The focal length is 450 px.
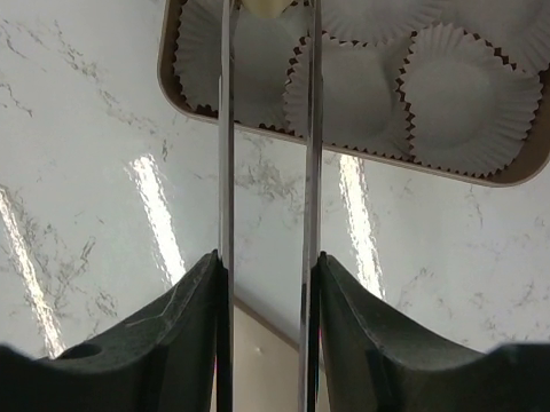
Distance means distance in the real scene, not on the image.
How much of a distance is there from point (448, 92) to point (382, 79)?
3.7 centimetres

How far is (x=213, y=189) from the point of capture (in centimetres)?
27.5

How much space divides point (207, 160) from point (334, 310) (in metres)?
0.178

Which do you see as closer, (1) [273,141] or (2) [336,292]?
(2) [336,292]

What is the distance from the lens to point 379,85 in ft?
0.812

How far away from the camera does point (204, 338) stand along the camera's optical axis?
4.26 inches

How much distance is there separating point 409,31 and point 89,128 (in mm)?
189

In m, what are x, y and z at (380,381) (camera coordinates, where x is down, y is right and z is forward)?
(0.025, 0.015, 0.065)

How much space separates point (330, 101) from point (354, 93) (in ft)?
0.046

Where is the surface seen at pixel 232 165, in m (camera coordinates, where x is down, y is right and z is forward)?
(-0.024, -0.026, 0.269)

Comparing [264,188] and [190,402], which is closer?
[190,402]

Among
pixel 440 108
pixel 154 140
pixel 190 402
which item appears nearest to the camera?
pixel 190 402

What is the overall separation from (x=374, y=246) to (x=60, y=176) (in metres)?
0.201

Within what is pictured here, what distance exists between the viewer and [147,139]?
0.882 ft

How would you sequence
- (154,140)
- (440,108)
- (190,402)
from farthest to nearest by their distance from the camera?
(154,140) → (440,108) → (190,402)

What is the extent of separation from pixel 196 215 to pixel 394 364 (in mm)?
229

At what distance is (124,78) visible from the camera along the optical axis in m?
0.260

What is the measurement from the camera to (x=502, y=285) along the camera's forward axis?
279mm

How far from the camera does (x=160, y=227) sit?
28.4cm

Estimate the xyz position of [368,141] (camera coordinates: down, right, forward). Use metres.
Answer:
(-0.037, 0.053, 0.253)

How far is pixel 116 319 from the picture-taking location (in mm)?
305

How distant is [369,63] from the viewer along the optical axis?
0.241 metres

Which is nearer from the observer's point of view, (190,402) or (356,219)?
(190,402)
